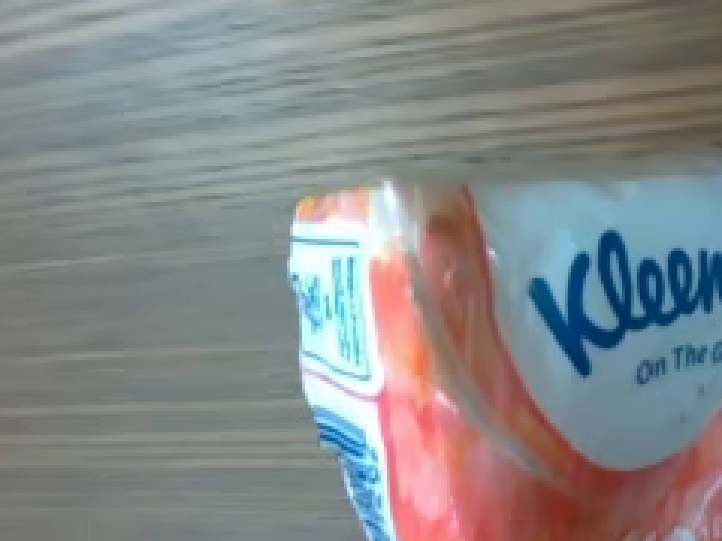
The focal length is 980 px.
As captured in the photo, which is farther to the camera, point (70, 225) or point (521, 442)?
point (70, 225)

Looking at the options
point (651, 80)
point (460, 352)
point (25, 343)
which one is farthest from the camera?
point (25, 343)

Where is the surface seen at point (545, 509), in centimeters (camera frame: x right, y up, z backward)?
(1.4, -1.8, -7.3)

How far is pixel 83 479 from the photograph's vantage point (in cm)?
16.9

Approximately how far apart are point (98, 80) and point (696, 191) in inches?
4.09

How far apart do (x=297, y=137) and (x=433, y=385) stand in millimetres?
77

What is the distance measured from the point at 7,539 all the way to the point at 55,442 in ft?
0.077

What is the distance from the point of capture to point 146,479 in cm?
16.3

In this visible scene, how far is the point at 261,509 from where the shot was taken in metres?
0.153

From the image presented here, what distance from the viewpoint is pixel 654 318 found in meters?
0.076

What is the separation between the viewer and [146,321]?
15.8 cm

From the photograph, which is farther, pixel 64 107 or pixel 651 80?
pixel 64 107

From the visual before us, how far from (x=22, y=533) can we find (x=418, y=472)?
0.126 meters

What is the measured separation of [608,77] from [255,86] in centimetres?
5.0

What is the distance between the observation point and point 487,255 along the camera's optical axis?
7.1cm

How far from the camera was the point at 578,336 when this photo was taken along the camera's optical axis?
73 mm

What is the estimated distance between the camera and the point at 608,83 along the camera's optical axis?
0.119 m

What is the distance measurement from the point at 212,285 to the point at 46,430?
4.3 centimetres

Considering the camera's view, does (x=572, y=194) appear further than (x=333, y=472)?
No

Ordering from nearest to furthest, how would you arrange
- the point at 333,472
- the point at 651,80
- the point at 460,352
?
the point at 460,352 → the point at 651,80 → the point at 333,472

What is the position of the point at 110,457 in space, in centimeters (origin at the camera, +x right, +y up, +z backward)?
(-4.0, -3.1, -16.6)

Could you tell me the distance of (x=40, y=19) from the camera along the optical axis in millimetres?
159

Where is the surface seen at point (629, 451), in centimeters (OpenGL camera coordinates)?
(2.2, -1.5, -7.8)
